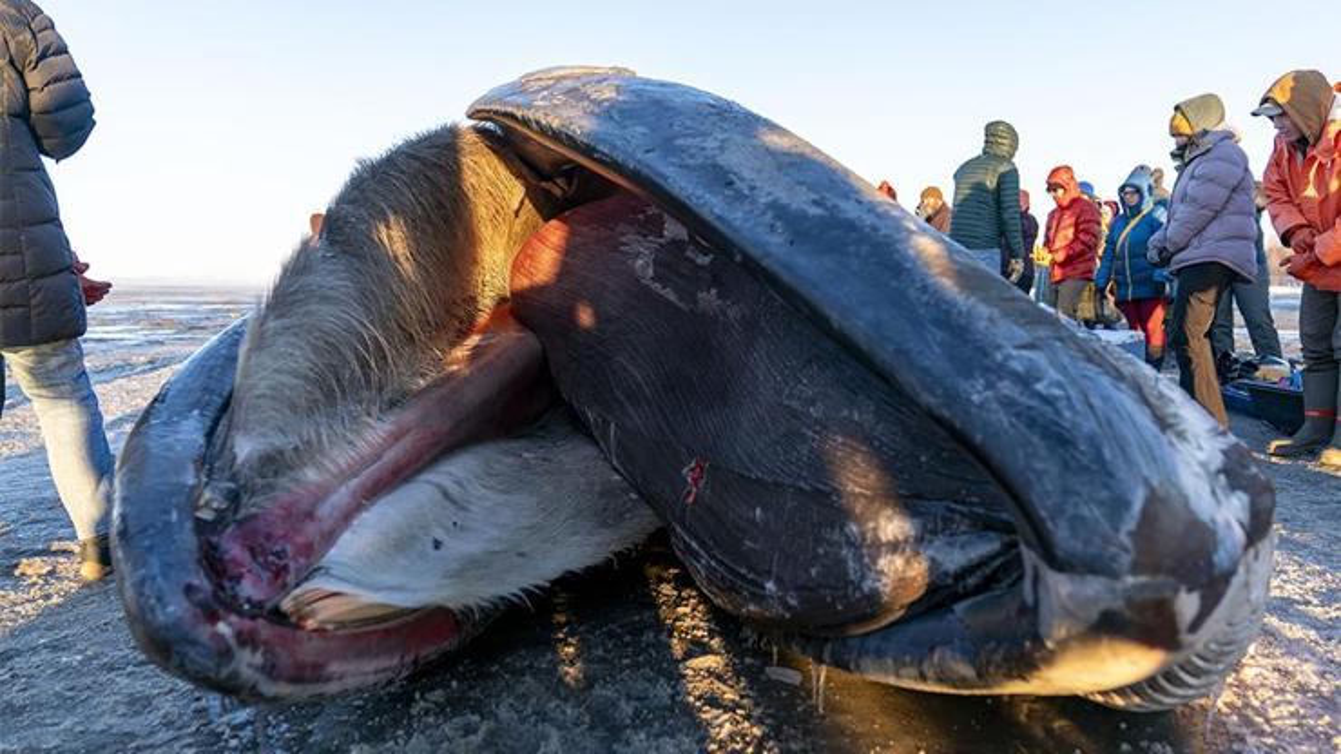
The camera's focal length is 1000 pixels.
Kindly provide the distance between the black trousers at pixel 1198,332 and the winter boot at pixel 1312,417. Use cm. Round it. Looks like 57 cm.
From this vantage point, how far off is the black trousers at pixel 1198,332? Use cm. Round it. It's roughly 445 cm from the lens.
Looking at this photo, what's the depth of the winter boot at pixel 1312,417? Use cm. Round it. About 418 cm.
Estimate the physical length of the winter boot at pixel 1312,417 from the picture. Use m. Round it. Somewhere around 0.40 m.
